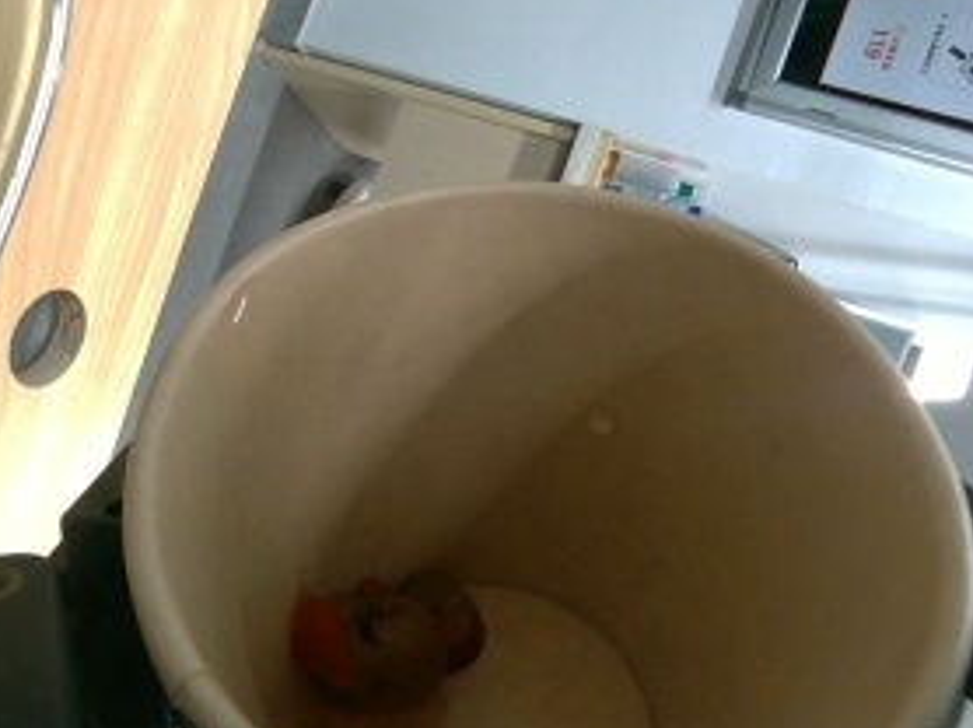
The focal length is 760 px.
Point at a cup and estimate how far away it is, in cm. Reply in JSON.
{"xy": [670, 393], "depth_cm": 10.7}
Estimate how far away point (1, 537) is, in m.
0.378
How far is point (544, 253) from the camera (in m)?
0.100
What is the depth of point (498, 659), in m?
0.135
